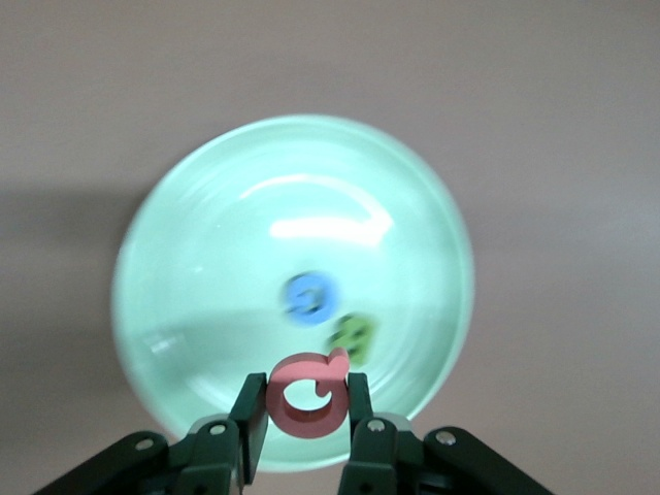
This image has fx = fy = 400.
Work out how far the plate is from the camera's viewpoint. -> 219 millimetres
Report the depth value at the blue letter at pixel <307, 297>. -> 236 millimetres
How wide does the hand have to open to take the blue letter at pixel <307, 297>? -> 32 millimetres
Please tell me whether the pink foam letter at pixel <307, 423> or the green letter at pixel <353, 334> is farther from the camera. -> the green letter
